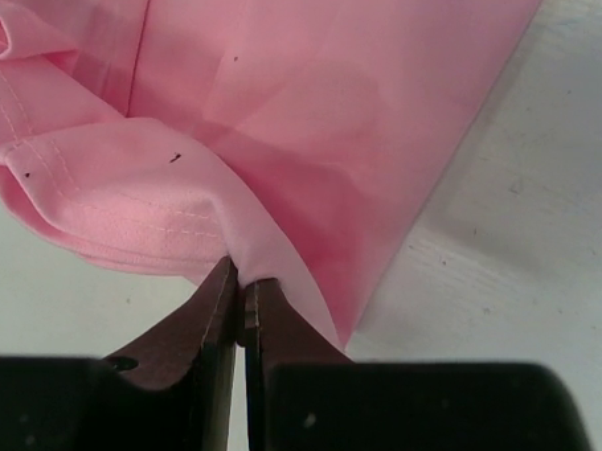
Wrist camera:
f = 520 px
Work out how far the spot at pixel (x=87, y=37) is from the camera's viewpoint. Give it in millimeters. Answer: About 250 mm from the camera.
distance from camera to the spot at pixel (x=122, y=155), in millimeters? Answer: About 162 mm from the camera.
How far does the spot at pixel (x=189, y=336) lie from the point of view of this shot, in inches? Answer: It's 3.5 in away.
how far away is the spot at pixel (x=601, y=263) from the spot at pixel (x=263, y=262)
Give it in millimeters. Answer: Estimated: 121 mm.
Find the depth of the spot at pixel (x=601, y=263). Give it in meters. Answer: Approximately 0.181 m.
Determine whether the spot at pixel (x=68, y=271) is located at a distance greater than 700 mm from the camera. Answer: no
